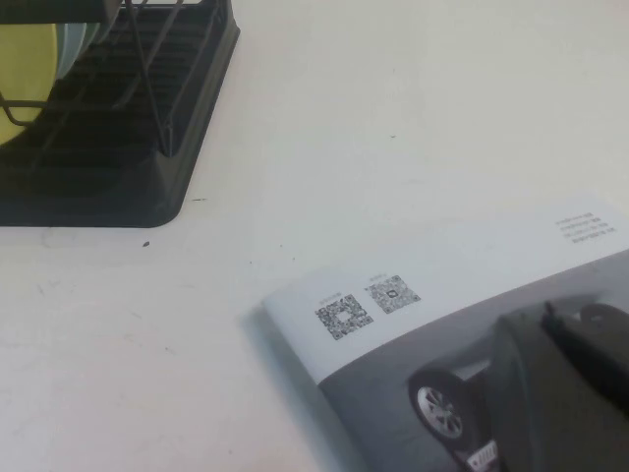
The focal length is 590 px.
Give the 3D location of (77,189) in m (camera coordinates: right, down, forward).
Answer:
(-0.131, -0.031, 0.343)

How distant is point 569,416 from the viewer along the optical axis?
3.00 inches

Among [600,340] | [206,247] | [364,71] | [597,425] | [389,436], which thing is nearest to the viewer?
[597,425]

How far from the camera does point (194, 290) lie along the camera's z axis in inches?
12.15

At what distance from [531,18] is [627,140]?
0.694 ft

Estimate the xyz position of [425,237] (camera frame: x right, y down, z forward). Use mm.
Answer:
(65, -3, 327)

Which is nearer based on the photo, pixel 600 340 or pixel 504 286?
pixel 600 340

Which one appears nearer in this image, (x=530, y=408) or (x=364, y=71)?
(x=530, y=408)

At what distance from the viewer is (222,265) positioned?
32.3 cm

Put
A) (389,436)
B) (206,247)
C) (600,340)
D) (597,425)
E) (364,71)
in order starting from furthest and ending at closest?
(364,71)
(206,247)
(389,436)
(600,340)
(597,425)

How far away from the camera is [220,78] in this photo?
46.7 cm

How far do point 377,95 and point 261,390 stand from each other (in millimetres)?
276

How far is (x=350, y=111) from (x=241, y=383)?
0.812ft

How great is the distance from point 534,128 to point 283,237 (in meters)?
0.202

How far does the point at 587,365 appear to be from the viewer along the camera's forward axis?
0.093 metres

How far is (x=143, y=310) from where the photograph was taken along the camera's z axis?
0.984 ft

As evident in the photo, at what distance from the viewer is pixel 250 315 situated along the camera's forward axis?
0.295m

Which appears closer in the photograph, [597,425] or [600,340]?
[597,425]

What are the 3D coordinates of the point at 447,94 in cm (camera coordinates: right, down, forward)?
(10.8, -11.3, 45.5)

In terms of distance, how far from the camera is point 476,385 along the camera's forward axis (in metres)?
0.248

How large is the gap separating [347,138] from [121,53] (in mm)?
162

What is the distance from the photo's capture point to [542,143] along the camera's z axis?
401 mm

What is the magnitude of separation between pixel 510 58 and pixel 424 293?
29.5cm
